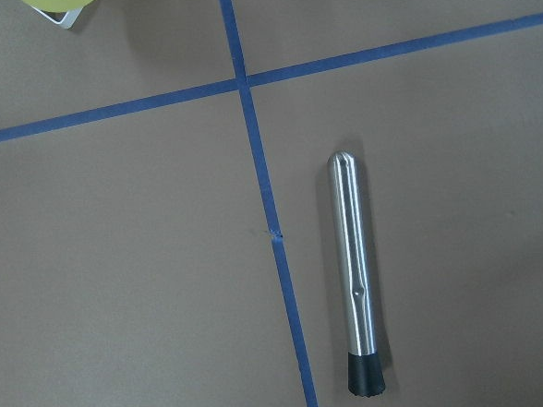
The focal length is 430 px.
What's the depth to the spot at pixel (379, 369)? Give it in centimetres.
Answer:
37.8 cm from the camera.
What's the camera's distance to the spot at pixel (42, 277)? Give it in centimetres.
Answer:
Approximately 38.4 cm.
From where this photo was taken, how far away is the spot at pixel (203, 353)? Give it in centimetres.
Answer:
I'd say 39.0 cm.
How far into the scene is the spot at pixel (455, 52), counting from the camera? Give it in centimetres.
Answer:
About 36.3 cm from the camera.
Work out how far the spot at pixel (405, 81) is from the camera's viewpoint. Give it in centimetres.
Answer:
Roughly 36.6 cm from the viewpoint.
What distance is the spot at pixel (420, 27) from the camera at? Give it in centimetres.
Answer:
36.1 cm.
